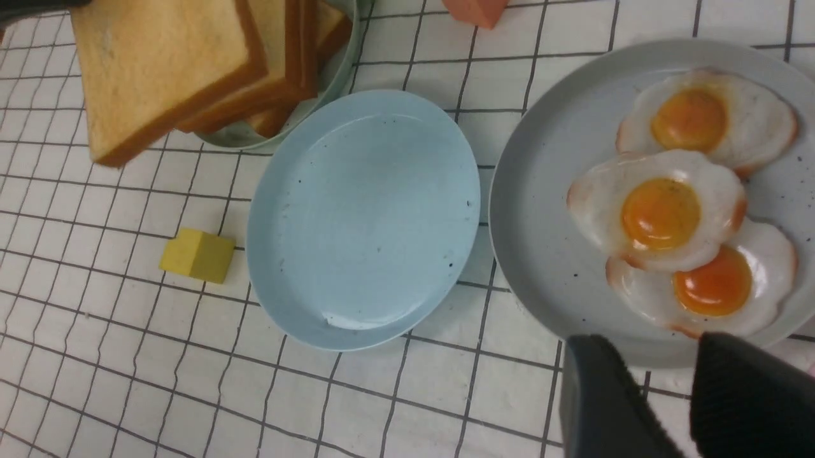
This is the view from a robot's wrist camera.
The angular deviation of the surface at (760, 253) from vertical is 88°.
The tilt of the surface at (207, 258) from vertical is 2°.
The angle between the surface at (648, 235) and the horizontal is 14°.
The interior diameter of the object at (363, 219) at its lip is 175 mm.
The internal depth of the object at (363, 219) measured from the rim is 15 mm.
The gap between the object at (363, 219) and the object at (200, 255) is 26 mm.
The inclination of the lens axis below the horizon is 58°.
